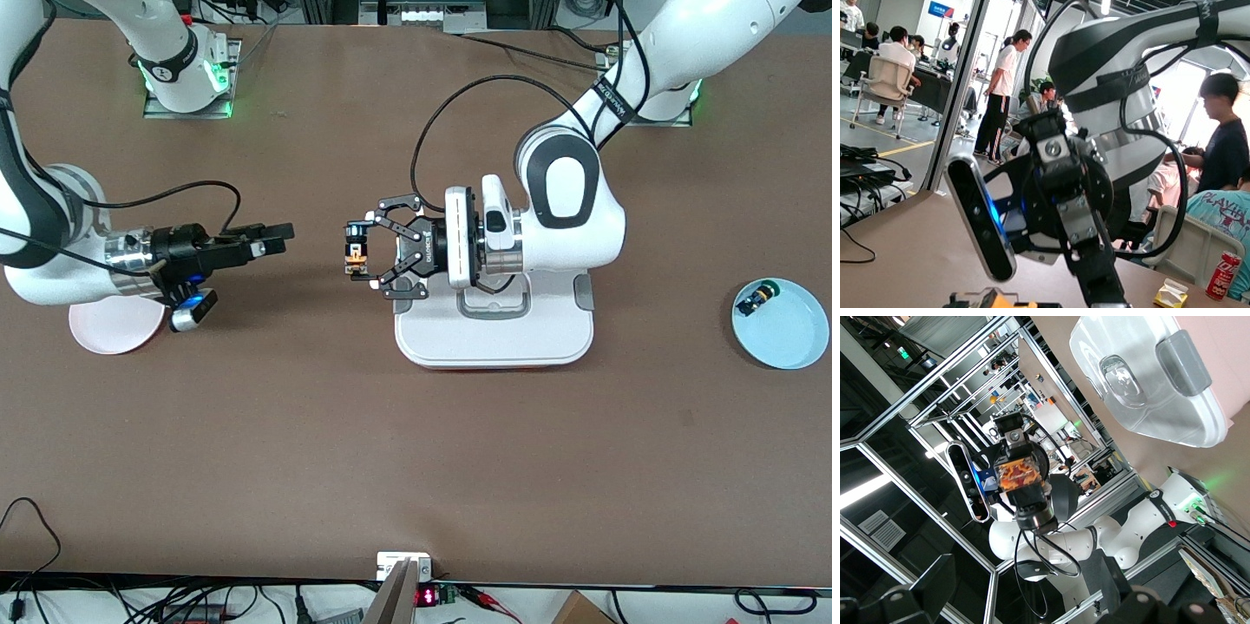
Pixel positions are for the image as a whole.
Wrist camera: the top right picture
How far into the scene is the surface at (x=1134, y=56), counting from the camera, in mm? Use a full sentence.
The surface at (x=1134, y=56) sits 392mm from the camera.

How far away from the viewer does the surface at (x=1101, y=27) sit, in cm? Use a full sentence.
From the viewpoint of this photo, the surface at (x=1101, y=27) is 39.1cm away.

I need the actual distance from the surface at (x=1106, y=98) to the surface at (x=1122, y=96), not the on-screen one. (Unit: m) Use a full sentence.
The estimated distance from the surface at (x=1122, y=96) to the surface at (x=1106, y=98) is 0.015m.

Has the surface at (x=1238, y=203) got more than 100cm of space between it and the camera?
Yes

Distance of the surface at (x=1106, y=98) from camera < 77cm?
Yes

